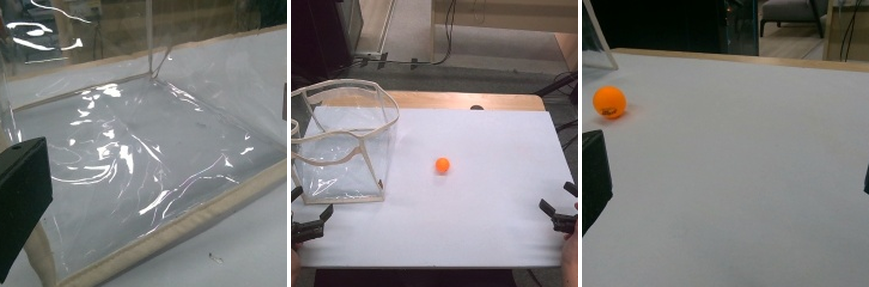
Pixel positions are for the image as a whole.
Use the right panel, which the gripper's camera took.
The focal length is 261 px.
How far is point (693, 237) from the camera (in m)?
0.177
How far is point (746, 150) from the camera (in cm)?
25.2
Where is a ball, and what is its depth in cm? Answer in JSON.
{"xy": [610, 103], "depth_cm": 32.2}
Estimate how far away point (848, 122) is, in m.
0.267
